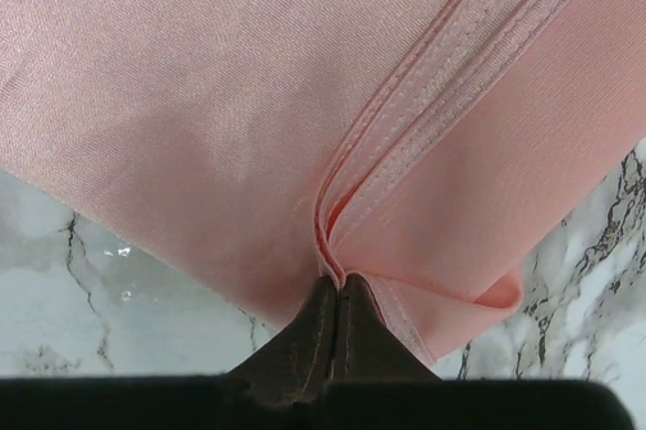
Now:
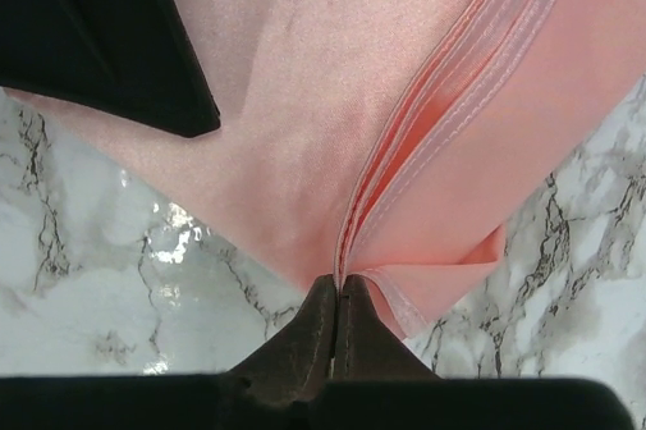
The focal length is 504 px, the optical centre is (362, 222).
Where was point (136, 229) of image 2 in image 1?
[54, 216]
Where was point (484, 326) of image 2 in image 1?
[529, 310]
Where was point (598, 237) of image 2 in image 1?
out of view
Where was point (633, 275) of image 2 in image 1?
out of view
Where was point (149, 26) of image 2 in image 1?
moved
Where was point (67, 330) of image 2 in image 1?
out of view
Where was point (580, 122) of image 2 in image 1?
out of view
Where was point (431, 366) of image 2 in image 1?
[462, 358]
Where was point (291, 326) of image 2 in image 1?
on the gripper
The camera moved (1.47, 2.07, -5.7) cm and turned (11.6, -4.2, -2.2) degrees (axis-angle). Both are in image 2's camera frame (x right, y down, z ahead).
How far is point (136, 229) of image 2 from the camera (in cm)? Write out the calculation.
In image 1: (54, 216)
Lens distortion: small
Corrected for the turn = (54, 216) rotated by (-11.6, 4.2, 2.2) degrees = (97, 306)
Parallax in y = 306 - 229 = 77 px
Pixels from centre = 306 - 222 = 84 px
Depth = (focal length * move down - pixels from centre * move ahead) / parallax = (504 * 2.07 - 84 * (-5.7)) / 77 = (1043.28 - (-478.8)) / 77 = 1522.08 / 77 = 19.8 cm
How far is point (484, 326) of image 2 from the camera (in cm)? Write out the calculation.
In image 1: (529, 310)
Lens distortion: small
Corrected for the turn = (529, 310) rotated by (-11.6, 4.2, 2.2) degrees = (577, 433)
Parallax in y = 433 - 326 = 107 px
Pixels from centre = 433 - 222 = 211 px
Depth = (focal length * move down - pixels from centre * move ahead) / parallax = (504 * 2.07 - 211 * (-5.7)) / 107 = (1043.28 - (-1202.7)) / 107 = 2245.98 / 107 = 21.0 cm
